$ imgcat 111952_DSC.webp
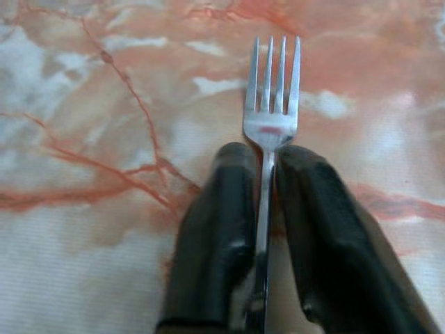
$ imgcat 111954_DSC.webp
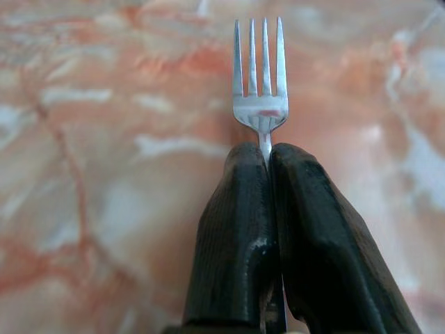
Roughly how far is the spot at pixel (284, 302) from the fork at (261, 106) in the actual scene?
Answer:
Straight line: 8.1 centimeters.
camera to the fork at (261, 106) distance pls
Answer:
It's roughly 12.4 centimeters from the lens.
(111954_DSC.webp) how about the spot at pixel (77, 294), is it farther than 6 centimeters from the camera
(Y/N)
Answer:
Y
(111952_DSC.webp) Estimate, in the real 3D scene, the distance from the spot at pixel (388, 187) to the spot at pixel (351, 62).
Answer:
It's about 6.7 centimeters.
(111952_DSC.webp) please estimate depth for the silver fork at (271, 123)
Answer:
Roughly 12.4 centimeters from the viewpoint.
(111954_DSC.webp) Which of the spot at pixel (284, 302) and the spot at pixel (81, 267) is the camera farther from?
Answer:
The more distant is the spot at pixel (81, 267).
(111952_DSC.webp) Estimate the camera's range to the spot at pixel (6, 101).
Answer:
It's about 13.1 centimeters away.
